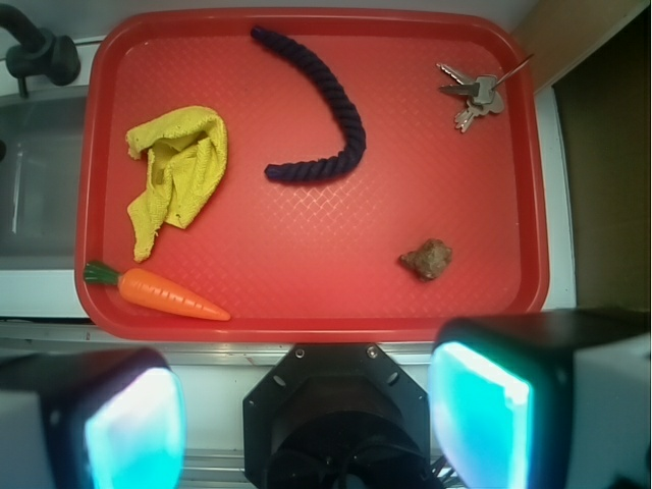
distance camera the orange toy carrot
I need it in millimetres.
281
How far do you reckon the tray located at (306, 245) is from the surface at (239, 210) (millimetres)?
67
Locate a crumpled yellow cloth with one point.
(178, 173)
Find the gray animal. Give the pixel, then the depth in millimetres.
Not in view.
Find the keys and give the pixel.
(474, 92)
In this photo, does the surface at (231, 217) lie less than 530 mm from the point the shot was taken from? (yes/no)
Yes.
